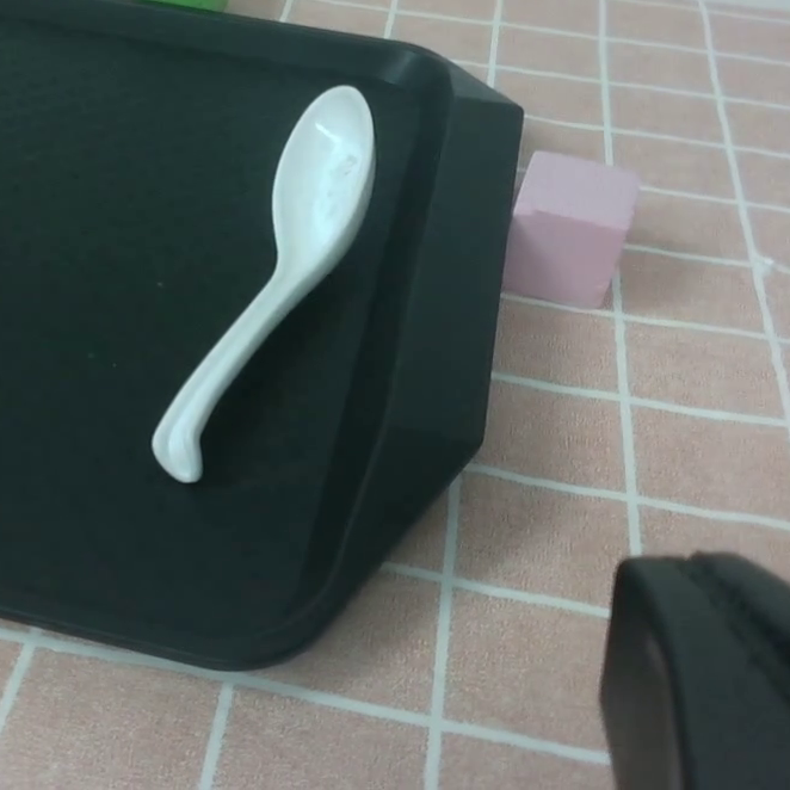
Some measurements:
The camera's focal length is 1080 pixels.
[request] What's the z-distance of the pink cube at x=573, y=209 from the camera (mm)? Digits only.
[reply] 349
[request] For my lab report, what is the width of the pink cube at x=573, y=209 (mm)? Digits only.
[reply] 36
